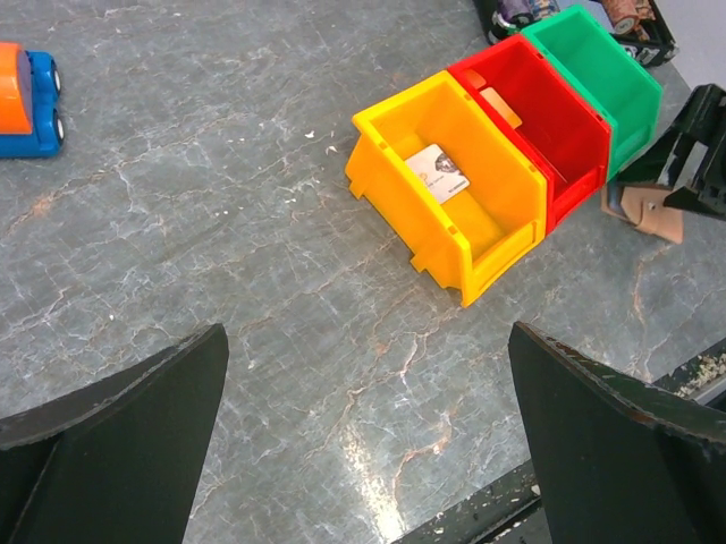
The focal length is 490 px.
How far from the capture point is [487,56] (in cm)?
47.1

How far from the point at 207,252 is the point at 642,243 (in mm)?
472

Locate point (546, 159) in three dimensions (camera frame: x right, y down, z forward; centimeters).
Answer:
(20.7, -12.8, 55.0)

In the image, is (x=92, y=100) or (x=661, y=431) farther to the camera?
(x=92, y=100)

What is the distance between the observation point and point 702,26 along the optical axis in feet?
2.259

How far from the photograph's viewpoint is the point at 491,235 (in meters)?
0.487

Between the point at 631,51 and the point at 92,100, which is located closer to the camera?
the point at 92,100

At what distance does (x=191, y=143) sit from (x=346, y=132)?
147mm

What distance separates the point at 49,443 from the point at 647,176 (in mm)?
556

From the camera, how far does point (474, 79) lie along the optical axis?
1.651 feet

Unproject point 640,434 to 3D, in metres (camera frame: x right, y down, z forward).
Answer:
(0.044, 0.026, 0.076)

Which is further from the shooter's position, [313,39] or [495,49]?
[313,39]

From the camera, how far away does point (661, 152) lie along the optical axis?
0.484 meters

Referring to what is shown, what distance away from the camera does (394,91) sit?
52.9cm

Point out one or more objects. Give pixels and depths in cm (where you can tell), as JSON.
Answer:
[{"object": "pale card", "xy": [438, 172], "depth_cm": 47.8}, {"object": "grey worktop", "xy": [227, 227], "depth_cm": 41.2}, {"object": "tan card", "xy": [499, 108]}, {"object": "yellow bin", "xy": [477, 255]}]

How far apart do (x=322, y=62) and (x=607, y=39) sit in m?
0.326

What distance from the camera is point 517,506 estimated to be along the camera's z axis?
0.407m

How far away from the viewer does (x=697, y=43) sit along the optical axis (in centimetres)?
70.0
